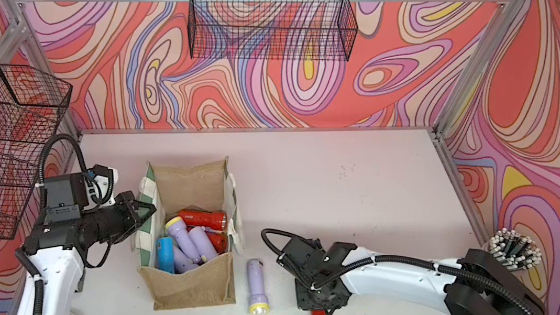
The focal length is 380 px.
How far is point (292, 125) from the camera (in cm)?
126.2
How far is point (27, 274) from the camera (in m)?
0.506
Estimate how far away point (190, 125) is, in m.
1.257
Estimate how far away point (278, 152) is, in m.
1.259
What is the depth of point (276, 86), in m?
1.146
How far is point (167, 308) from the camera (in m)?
0.866
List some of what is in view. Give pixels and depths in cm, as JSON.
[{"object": "blue flashlight", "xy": [165, 251], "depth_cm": 85.6}, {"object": "burlap tote bag", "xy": [187, 248], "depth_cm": 89.7}, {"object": "long purple flashlight", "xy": [196, 239], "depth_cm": 88.6}]
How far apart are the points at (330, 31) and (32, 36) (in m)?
0.772
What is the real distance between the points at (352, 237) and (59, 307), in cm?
73.4
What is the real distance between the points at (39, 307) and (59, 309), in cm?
2.4
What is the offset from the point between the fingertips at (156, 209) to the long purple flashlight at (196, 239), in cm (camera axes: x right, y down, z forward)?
7.3, 8.0, 9.2
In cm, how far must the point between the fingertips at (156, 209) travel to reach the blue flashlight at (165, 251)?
11.8
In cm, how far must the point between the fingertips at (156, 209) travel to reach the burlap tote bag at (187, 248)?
15.2
